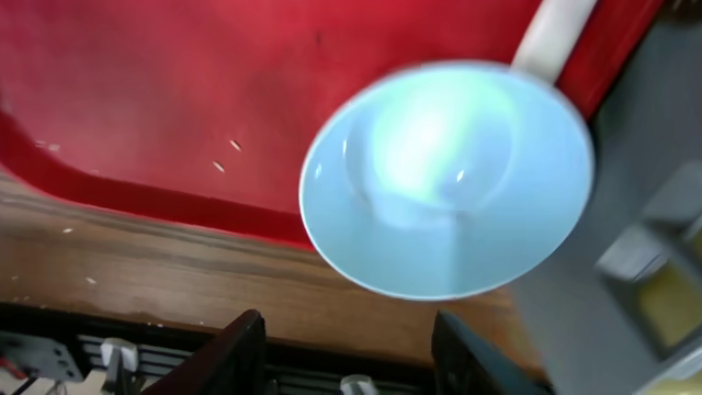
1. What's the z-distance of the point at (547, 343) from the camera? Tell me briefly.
Looks like 0.191 m.
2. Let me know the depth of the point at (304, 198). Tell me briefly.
Somewhere near 0.154 m.
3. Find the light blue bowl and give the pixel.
(450, 180)
